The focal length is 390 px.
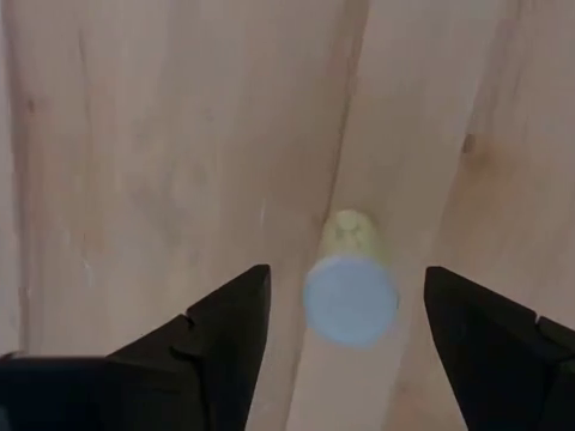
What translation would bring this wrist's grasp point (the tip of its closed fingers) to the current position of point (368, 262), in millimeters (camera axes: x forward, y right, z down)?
(4, 5, -6)

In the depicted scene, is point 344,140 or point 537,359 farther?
point 344,140

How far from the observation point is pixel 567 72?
14.0 cm

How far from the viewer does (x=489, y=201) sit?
0.519 ft

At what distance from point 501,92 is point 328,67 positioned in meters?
0.068

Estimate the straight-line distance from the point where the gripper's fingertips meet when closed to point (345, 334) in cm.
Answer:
2.0

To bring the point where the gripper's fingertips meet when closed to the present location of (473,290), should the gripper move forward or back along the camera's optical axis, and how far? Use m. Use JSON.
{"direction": "back", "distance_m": 0.024}

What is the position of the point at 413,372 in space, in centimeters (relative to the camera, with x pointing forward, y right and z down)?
(18.7, 6.3, 7.9)

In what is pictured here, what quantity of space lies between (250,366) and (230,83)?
11.3cm

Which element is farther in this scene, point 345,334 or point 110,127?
point 110,127

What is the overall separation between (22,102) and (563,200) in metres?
0.233

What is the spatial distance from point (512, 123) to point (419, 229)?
0.184 feet

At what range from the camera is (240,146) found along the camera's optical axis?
0.165 meters

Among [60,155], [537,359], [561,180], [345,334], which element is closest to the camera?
[537,359]

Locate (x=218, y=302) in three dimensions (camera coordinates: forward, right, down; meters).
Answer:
(0.082, -0.014, 0.018)

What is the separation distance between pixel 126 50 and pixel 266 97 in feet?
0.192

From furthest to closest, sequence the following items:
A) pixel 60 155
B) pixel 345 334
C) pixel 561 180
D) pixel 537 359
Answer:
pixel 60 155 → pixel 561 180 → pixel 345 334 → pixel 537 359

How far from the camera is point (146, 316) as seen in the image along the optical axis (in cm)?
19.6

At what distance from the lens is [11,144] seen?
178 millimetres

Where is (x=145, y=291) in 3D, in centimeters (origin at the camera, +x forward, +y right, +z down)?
(19.2, -6.8, 3.7)

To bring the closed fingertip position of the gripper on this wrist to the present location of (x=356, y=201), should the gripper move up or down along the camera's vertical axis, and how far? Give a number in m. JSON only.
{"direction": "up", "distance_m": 0.026}

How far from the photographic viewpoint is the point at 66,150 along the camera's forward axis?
176 millimetres

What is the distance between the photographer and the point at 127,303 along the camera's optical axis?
0.195 m

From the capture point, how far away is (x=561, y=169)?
150 millimetres

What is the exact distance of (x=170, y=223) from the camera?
180 mm

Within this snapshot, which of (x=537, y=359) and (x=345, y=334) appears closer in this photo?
(x=537, y=359)
